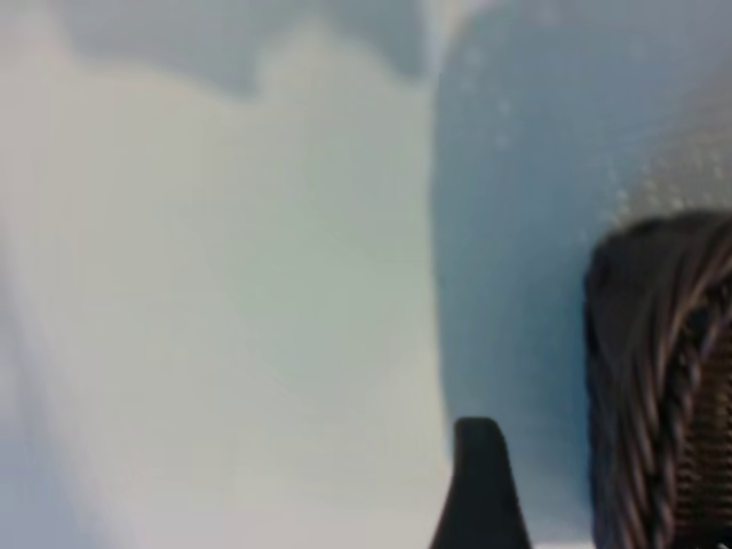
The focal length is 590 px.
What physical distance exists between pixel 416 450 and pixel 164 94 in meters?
0.18

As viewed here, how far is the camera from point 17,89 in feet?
0.68

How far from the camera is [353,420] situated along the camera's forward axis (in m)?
0.25

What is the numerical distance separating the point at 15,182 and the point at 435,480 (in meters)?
0.21

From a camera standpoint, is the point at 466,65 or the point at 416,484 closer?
the point at 466,65

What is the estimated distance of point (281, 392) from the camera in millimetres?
247

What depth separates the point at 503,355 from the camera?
0.25 meters

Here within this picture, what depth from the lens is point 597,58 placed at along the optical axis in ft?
0.72

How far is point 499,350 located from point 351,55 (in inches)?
5.26

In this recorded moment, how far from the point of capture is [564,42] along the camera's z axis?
21.7cm

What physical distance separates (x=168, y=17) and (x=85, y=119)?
47 mm

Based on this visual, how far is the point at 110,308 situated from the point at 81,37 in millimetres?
99

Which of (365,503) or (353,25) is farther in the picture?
(365,503)

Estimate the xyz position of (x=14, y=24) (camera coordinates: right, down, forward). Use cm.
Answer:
(-12.2, -8.0, 20.2)

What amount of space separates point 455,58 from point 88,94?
131 mm

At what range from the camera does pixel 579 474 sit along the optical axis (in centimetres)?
27.5

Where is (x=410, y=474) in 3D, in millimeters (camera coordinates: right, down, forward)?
(16, 96, 265)

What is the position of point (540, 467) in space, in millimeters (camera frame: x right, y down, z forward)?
(77, 95, 272)

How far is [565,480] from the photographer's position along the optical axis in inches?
10.85

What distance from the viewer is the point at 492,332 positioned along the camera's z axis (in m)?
0.25
